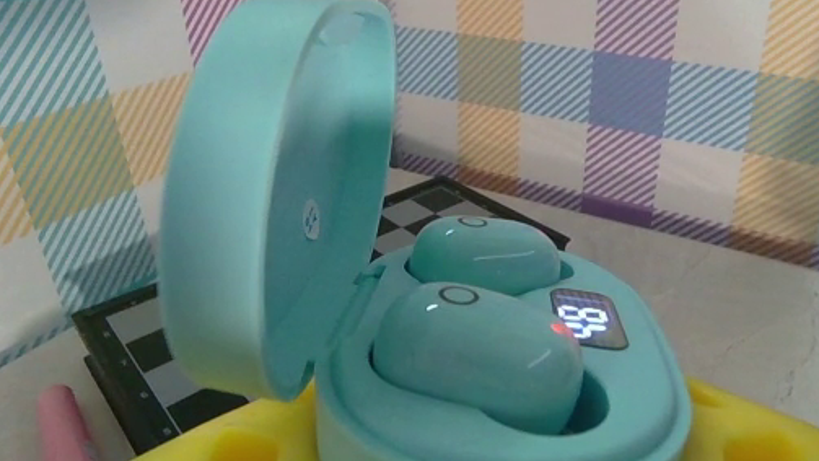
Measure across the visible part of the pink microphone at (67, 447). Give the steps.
Real size ≈ 2.9 cm
Endpoints: (43, 449), (93, 445)
Size in pixels = √((93 − 43)² + (449 − 445)²) = 50 px
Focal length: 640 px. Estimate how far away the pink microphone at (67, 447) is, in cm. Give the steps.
Depth = focal length × real size ÷ size in pixels = 640 × 2.9 ÷ 50 = 37.1 cm
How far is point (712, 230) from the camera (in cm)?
73.2
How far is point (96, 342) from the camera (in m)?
0.440
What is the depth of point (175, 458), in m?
0.063
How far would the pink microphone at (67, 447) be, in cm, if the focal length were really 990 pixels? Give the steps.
Depth = focal length × real size ÷ size in pixels = 990 × 2.9 ÷ 50 = 57.4 cm
